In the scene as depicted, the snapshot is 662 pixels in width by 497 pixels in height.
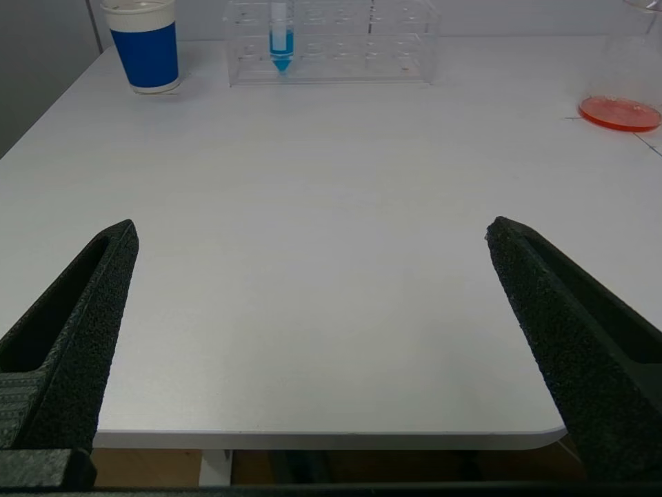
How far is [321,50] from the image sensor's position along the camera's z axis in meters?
0.56

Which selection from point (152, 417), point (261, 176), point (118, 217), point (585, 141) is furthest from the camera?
point (585, 141)

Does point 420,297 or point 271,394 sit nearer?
point 271,394

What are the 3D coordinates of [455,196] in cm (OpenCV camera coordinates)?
(9.5, -4.0, 35.6)

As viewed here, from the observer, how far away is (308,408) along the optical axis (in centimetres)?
21.8

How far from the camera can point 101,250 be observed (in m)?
0.10

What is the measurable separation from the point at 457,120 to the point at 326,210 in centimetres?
20.1

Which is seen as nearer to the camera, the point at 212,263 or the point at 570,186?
the point at 212,263

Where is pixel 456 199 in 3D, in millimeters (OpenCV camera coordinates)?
(95, -37, 353)

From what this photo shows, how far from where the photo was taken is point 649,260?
308mm

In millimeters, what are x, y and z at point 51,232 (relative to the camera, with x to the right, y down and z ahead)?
(-206, -12, 307)

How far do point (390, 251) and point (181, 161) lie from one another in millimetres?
204

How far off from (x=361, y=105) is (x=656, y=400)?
43.7cm

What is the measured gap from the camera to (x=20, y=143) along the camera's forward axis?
1.312 feet

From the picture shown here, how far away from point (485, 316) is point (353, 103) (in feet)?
0.97

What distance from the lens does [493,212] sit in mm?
342

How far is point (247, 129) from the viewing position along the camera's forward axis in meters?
0.43

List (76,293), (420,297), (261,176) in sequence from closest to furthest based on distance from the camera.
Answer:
(76,293)
(420,297)
(261,176)

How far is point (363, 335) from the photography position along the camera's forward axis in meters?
0.25

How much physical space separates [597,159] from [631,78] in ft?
0.29

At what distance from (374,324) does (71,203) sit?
0.832ft

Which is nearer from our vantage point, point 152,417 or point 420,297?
point 152,417

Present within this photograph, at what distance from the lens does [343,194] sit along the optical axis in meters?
0.35
